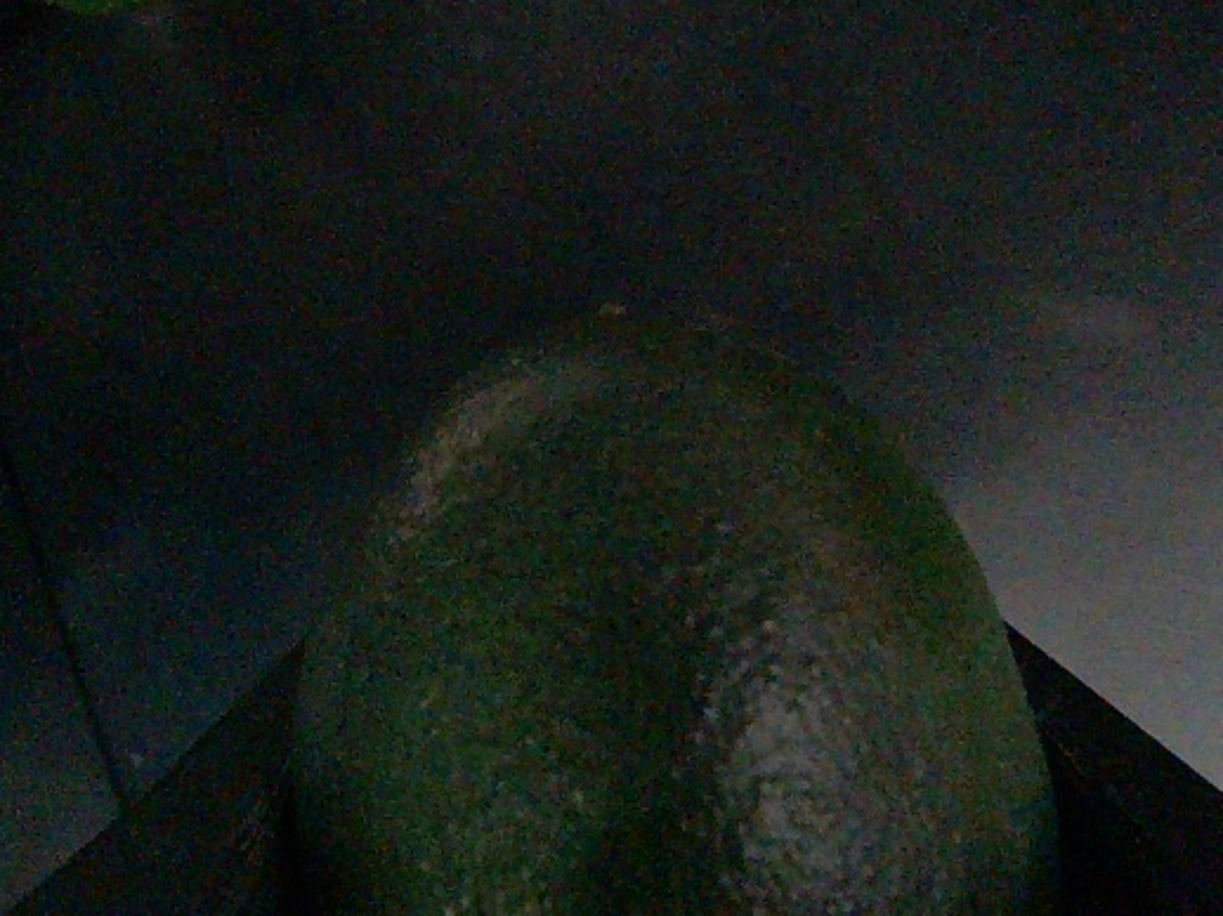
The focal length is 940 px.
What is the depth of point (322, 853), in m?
0.064
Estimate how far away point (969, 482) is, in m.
0.178
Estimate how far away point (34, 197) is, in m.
0.250
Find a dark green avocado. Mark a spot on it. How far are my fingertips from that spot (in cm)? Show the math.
Where the fingertips would meet: pixel (656, 606), depth: about 10.0 cm
Dark green avocado: pixel (662, 674), depth: about 5.8 cm
Forward = object depth - fingertip depth = 5.8 - 10.0 = -4.2 cm
Right of the fingertips: about -0.3 cm
Down from the fingertips: about -0.5 cm
Distance = sqrt(forward^2 + right^2 + down^2) = sqrt((-4.2)^2 + (-0.3)^2 + (-0.5)^2) = 4.2 cm
